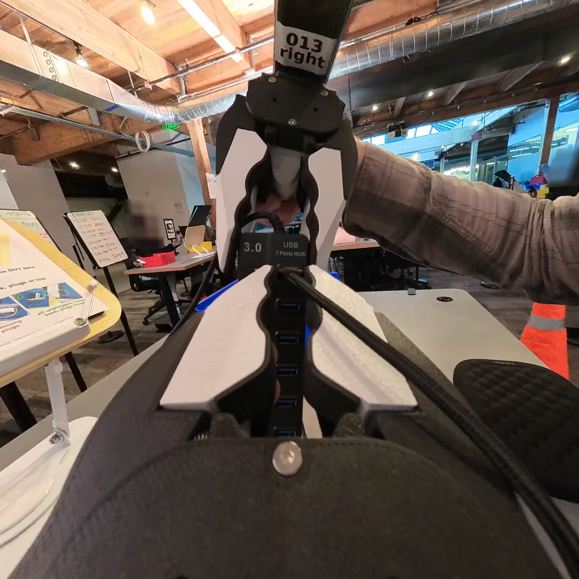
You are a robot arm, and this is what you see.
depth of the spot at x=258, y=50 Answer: 3.41 meters
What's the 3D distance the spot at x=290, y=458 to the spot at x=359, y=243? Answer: 1.78 meters
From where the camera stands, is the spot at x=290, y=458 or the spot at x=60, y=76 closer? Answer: the spot at x=290, y=458
